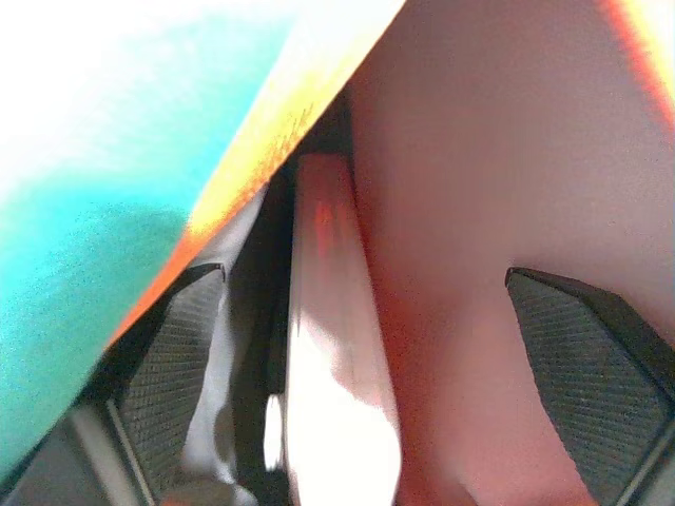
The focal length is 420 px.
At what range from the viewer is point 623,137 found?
7.6cm

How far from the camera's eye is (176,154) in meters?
0.062

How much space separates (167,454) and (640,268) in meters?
0.092

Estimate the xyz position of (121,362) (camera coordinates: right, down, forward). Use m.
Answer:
(-0.033, 0.016, 0.062)

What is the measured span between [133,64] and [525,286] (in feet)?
0.284

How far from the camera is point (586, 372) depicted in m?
0.074

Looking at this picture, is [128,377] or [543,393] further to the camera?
[543,393]

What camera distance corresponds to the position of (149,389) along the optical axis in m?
0.065

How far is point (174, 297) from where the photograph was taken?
7.6 cm

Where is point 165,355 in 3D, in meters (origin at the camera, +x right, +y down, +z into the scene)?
(-0.029, 0.017, 0.070)

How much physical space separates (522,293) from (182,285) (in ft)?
0.246

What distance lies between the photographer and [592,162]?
8.2 centimetres

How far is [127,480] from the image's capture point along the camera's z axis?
0.199ft

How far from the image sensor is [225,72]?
6.1cm

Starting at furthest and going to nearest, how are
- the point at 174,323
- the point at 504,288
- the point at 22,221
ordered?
the point at 504,288, the point at 174,323, the point at 22,221

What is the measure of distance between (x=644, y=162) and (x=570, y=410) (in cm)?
4.8

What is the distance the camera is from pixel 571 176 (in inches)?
3.40

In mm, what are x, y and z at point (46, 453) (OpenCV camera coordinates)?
(-37, 25, 52)

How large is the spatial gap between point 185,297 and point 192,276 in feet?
0.036

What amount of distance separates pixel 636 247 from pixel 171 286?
0.292 ft

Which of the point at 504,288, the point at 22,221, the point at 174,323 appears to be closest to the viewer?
the point at 22,221

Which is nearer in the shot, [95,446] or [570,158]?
[95,446]

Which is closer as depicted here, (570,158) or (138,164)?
(138,164)
